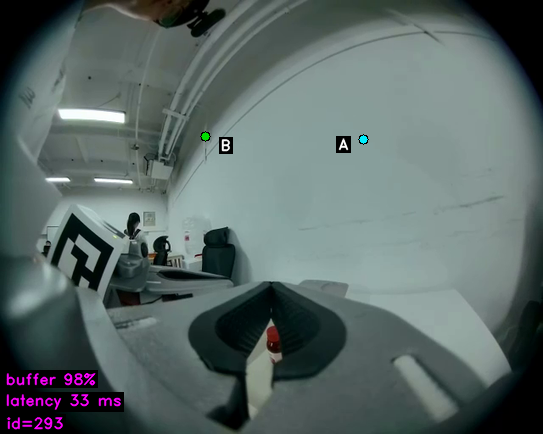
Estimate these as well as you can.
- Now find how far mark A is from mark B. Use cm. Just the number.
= 196.4
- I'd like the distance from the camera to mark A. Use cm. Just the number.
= 43.5
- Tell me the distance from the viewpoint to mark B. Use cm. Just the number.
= 156.8
